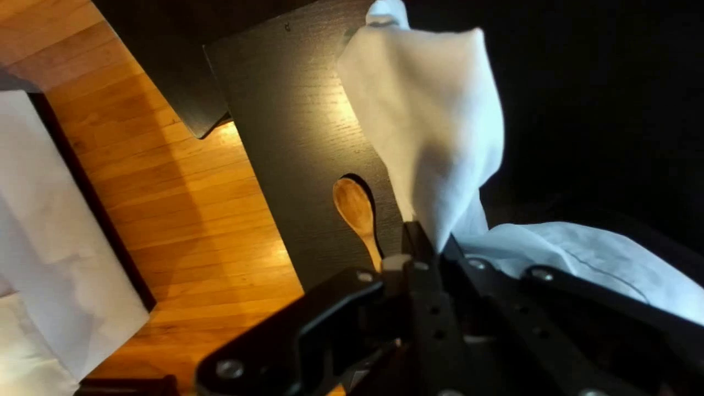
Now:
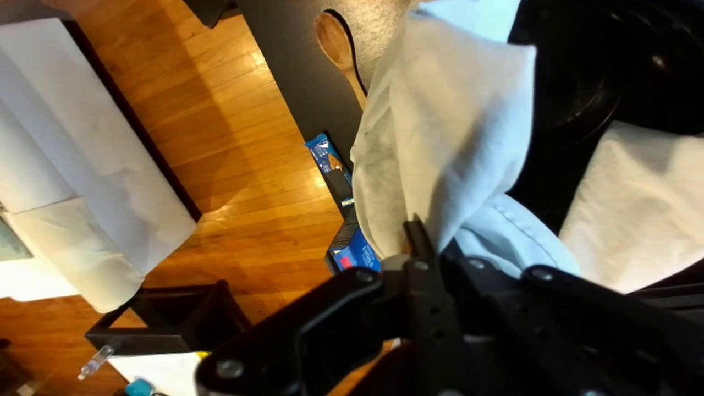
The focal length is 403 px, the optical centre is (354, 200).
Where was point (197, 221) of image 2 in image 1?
[150, 310]
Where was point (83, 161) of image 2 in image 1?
[26, 249]
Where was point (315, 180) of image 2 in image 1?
[288, 277]
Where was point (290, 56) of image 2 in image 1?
[300, 212]
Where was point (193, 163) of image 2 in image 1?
[155, 248]
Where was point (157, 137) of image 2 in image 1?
[116, 218]
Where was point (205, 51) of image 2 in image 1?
[184, 139]
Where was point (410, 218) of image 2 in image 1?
moved
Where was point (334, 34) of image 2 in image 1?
[355, 199]
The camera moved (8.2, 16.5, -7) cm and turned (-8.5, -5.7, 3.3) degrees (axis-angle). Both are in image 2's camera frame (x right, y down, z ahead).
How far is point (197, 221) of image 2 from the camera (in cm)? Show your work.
In image 1: (150, 310)
Lens distortion: small
With the camera's turn undone = (150, 310) rotated by (8.5, 5.7, -3.3) degrees = (208, 254)
Disparity in y = 254 - 221 = 33 px
Pixels from centre = 254 - 200 = 54 px
Depth = (focal length * move down - pixels from centre * move ahead) / disparity = (403 * 16.5 - 54 * (-7)) / 33 = (6649.5 - (-378)) / 33 = 7027.5 / 33 = 213.0 cm
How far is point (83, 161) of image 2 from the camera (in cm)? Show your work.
In image 1: (26, 249)
Lens distortion: small
With the camera's turn undone = (26, 249) rotated by (8.5, 5.7, -3.3) degrees = (92, 204)
Disparity in y = 204 - 161 = 43 px
Pixels from centre = 204 - 200 = 4 px
Depth = (focal length * move down - pixels from centre * move ahead) / disparity = (403 * 16.5 - 4 * (-7)) / 43 = (6649.5 - (-28)) / 43 = 6677.5 / 43 = 155.3 cm
